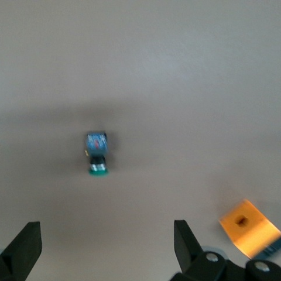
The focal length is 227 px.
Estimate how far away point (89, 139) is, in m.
0.41
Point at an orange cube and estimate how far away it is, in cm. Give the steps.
Location: (253, 229)
Edge pixels: (232, 242), (264, 216)
Size in pixels = sqrt((264 - 232)^2 + (242 - 216)^2) = 41 px
Real size ≈ 7.1 cm
Depth = focal length * real size / size in pixels = 227 * 7.1 / 41 = 39.3 cm
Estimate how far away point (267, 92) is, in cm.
39.4
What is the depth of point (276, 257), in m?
0.47
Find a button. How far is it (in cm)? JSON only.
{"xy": [96, 153], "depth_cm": 41.1}
